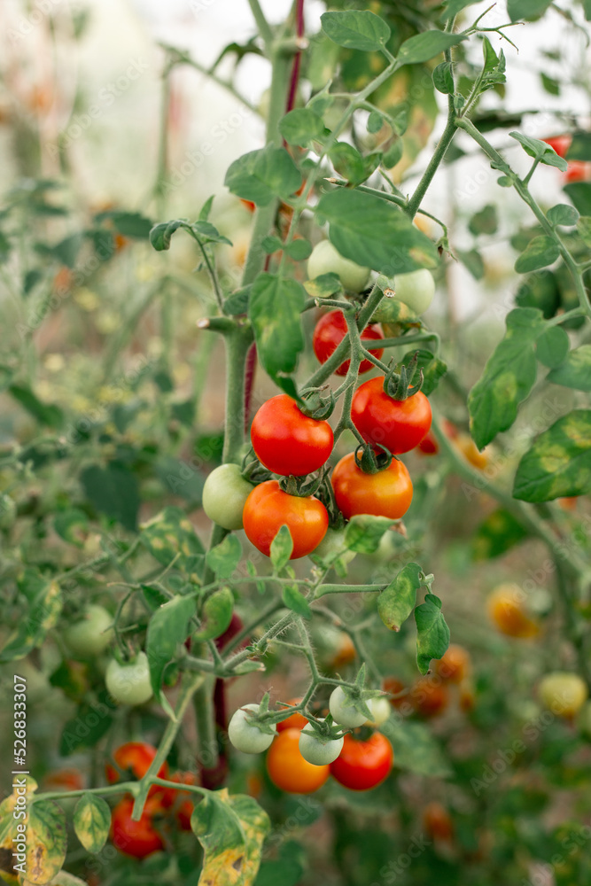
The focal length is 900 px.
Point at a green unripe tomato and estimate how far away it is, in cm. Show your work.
Pixel: (226, 496)
Edge pixels: (224, 528), (227, 464)
Size in pixels = √((227 − 224)² + (528 − 464)²) = 64 px
Actual size ≈ 3.3 cm
Distance from the camera = focal length × actual size ÷ size in pixels = 900 × 3.3 ÷ 64 = 46.4 cm
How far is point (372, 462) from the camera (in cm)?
43.8
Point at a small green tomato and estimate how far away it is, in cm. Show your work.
Pixel: (337, 267)
Edge pixels: (311, 253), (366, 283)
Size in pixels = √((366 − 311)² + (283 − 253)²) = 63 px
Actual size ≈ 3.1 cm
Distance from the camera = focal length × actual size ÷ size in pixels = 900 × 3.1 ÷ 63 = 44.3 cm
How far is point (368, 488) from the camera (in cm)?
44.1
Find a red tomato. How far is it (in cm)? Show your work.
Pixel: (283, 514)
Edge pixels: (244, 507), (325, 531)
Size in pixels = √((325 − 244)² + (531 − 507)²) = 84 px
Actual size ≈ 4.0 cm
Distance from the camera = focal length × actual size ÷ size in pixels = 900 × 4.0 ÷ 84 = 42.9 cm
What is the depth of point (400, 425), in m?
0.43
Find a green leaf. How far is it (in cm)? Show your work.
Pixel: (505, 376)
Edge pixels: (478, 447), (532, 307)
Size in pixels = √((532 − 478)² + (447 − 307)²) = 150 px
Actual size ≈ 6.9 cm
Distance from the camera = focal length × actual size ÷ size in pixels = 900 × 6.9 ÷ 150 = 41.4 cm
